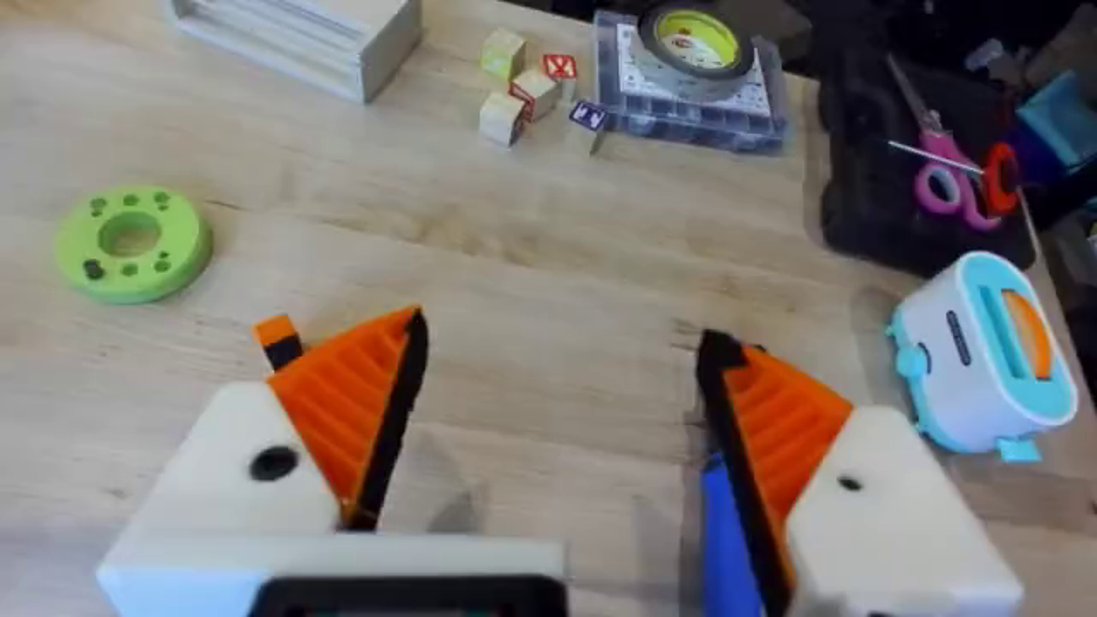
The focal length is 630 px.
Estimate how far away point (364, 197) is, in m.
0.496
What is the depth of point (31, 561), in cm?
34.1
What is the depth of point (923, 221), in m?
0.519
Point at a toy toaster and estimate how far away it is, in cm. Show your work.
Pixel: (981, 365)
Edges: (939, 272), (1020, 460)
Span in pixels = sqrt((1020 - 939)^2 + (460 - 272)^2) = 205 px
True span ≈ 14.0 cm
Distance = focal length * true span / span in pixels = 630 * 14.0 / 205 = 43.0 cm
